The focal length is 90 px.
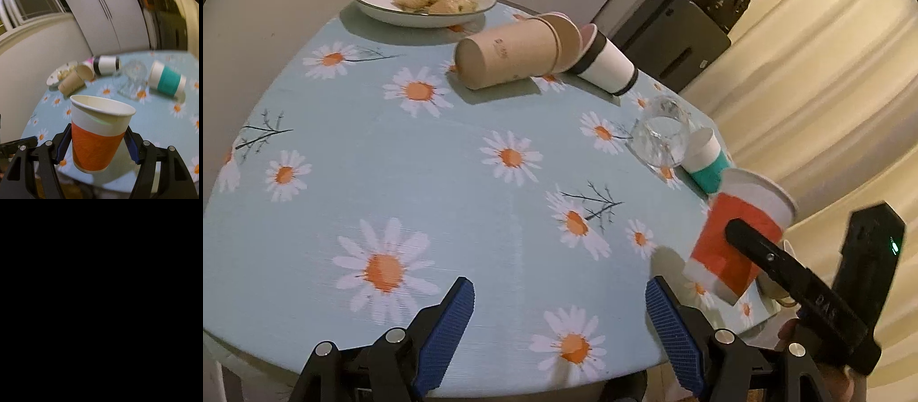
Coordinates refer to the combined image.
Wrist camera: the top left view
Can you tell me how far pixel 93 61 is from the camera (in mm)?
312

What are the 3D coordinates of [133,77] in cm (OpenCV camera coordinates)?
(9.3, -6.0, 24.5)

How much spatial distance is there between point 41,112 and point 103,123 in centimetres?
37.3

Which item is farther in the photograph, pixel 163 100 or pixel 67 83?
pixel 67 83

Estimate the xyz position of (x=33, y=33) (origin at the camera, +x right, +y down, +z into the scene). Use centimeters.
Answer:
(-59.3, -60.9, 53.1)

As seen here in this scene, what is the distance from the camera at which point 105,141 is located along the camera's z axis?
7.7cm

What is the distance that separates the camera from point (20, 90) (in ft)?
1.64

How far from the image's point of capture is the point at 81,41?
1.28m

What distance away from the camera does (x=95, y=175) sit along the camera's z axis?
140 mm

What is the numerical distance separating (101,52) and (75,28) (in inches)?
24.51

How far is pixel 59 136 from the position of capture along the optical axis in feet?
0.28

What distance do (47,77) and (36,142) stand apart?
0.77 m

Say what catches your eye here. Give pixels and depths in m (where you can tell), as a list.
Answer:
- black-banded white cup [107,65]: 0.302 m
- teal-banded cup [167,79]: 0.166 m
- clear glass [135,76]
- orange-and-white paper cup [98,137]: 0.075 m

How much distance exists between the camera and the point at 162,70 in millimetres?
171

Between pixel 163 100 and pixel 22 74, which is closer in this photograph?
pixel 163 100

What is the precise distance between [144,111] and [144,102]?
0.93 inches

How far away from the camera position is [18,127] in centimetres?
45.8
